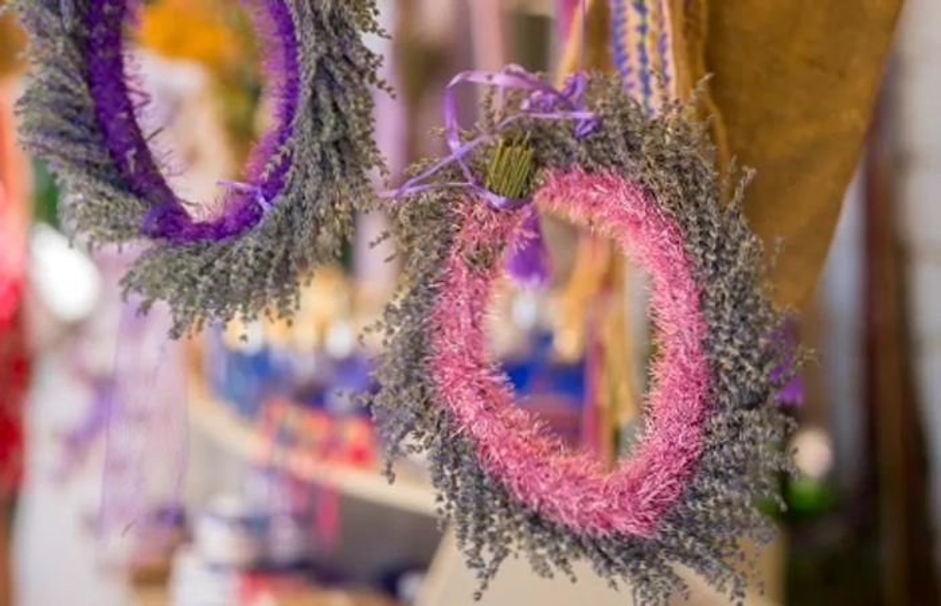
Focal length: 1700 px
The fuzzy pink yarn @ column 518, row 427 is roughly 5.3 inches across.
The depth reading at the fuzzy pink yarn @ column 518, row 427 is 33.9 inches.
